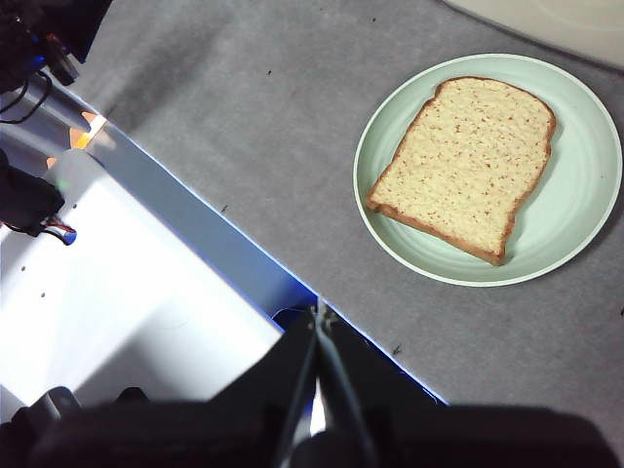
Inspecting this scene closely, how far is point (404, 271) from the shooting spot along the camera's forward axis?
0.370 m

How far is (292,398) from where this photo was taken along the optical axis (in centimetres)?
8.2

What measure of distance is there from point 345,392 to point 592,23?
0.356m

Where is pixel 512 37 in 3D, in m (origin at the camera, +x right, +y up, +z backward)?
(0.173, 0.176, -0.397)

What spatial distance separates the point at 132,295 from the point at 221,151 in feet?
0.571

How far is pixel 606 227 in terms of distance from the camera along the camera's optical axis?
0.331 metres

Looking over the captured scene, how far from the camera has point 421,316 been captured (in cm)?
35.5

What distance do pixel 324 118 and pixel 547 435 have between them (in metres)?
0.406

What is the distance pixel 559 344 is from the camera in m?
0.318

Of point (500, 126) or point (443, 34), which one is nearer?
point (500, 126)

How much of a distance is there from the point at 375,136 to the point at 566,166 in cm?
15.8

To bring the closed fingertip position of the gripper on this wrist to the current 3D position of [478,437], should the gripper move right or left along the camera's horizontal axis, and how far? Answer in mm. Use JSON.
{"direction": "right", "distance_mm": 19}

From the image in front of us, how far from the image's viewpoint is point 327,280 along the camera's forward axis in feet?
1.274

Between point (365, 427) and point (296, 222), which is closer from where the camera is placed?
point (365, 427)

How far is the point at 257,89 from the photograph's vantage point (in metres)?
0.475

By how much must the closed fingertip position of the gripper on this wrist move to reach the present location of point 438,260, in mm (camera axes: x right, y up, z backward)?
(95, 3, -219)

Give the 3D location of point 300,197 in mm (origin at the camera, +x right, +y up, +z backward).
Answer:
(-18, 34, -419)

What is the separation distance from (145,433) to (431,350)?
12.56 inches

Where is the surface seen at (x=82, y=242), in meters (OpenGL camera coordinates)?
(-0.262, -0.011, -0.487)

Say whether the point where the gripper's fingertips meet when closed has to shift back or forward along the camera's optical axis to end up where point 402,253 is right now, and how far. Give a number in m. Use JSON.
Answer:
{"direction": "forward", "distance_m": 0.225}

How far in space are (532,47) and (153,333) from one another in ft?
1.434

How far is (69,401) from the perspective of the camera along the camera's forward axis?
0.397 metres

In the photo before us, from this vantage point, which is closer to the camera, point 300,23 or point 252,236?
point 252,236

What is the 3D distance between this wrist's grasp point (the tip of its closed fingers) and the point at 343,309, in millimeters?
247

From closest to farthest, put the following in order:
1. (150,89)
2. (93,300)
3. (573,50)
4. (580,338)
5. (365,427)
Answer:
(365,427) → (580,338) → (573,50) → (93,300) → (150,89)

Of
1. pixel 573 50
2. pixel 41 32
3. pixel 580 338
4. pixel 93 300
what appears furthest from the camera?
pixel 93 300

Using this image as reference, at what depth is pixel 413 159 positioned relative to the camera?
0.369 meters
